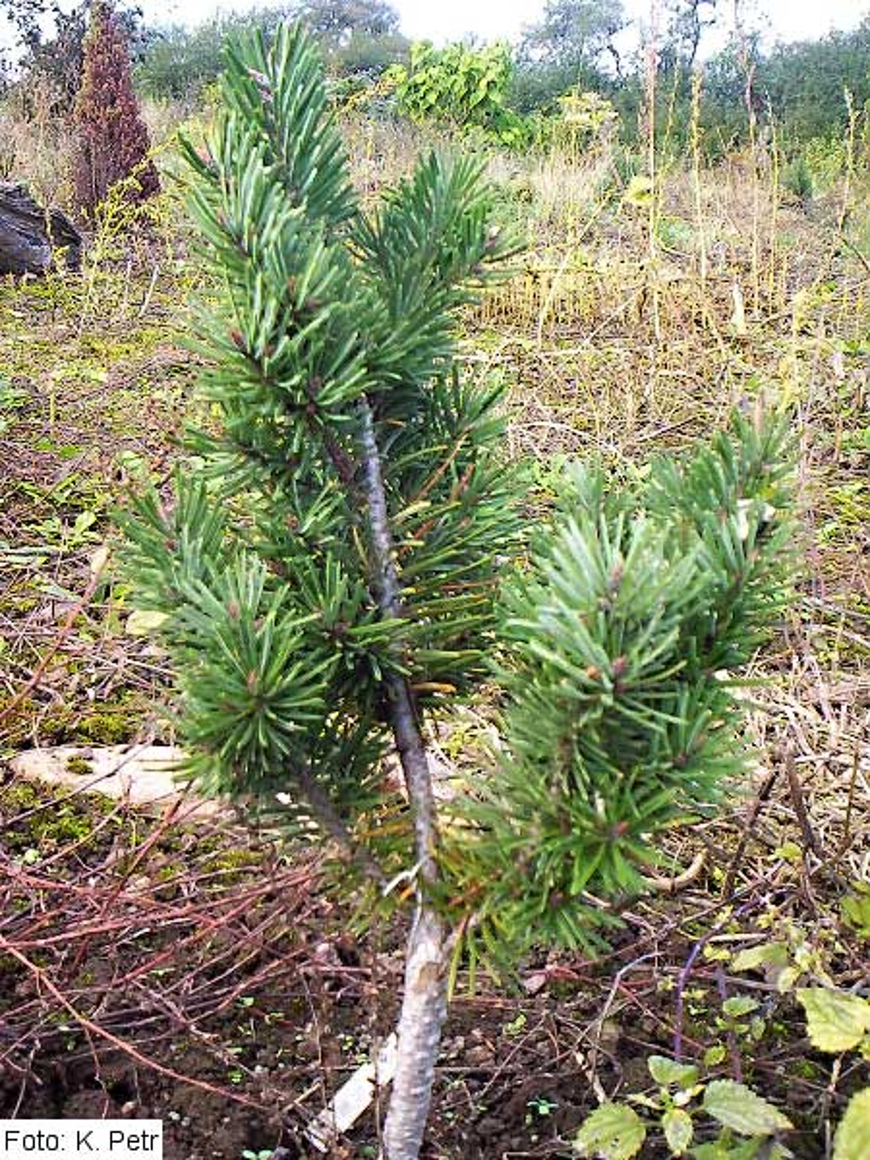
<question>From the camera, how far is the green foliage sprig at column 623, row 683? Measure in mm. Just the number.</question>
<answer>544</answer>
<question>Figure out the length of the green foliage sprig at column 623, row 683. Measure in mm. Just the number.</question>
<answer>194</answer>
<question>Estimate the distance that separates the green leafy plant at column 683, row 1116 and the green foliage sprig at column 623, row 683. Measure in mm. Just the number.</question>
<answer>226</answer>
